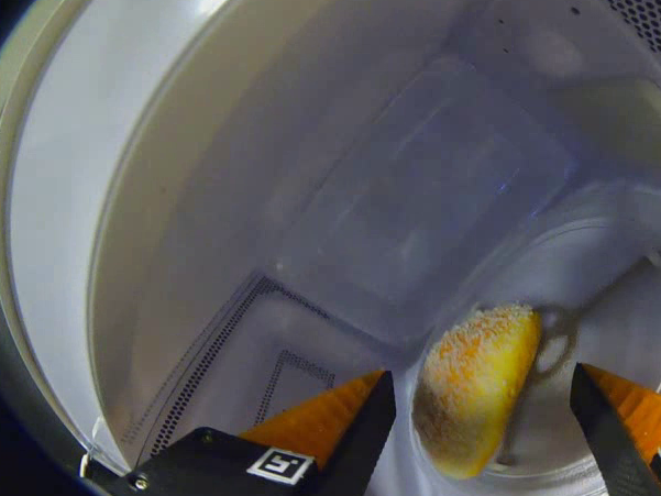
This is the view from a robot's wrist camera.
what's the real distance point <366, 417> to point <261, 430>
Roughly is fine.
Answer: About 4 centimeters apart.
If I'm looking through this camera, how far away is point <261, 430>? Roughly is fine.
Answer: Depth: 10 centimeters.
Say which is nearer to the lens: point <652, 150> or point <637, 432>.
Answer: It's point <637, 432>.
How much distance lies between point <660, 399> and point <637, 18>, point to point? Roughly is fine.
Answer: It comes to 15 centimeters.
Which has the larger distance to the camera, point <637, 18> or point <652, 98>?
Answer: Farther: point <652, 98>
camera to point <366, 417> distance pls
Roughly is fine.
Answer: I'd estimate 11 centimeters.
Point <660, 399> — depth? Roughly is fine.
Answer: Depth: 7 centimeters.
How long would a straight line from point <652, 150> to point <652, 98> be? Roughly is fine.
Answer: Approximately 5 centimeters.
